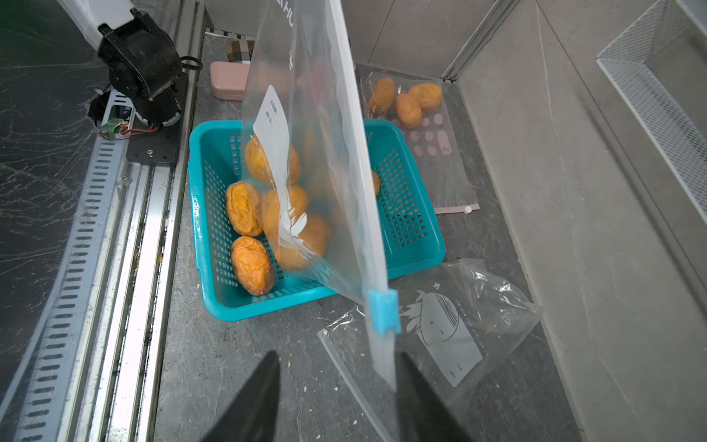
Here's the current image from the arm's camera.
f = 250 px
Looking through the wrist camera, do I go up or down to face the blue slider at (382,311) head-on? Up
Do I correct left or right to get aligned with the blue slider at (382,311)? Right
What distance is the blue slider at (382,311) from the camera at? 73 millimetres
